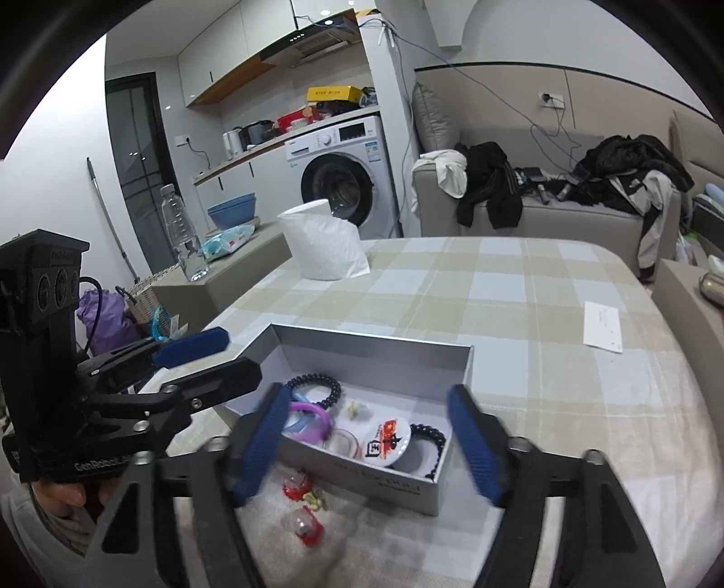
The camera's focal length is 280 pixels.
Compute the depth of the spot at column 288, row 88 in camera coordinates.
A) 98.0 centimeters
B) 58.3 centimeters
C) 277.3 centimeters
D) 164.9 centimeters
D
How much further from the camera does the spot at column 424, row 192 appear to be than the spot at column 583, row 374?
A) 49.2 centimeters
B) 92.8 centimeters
B
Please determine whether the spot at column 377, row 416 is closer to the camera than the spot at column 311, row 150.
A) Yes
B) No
A
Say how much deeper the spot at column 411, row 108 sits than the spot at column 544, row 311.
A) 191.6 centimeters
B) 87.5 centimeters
B
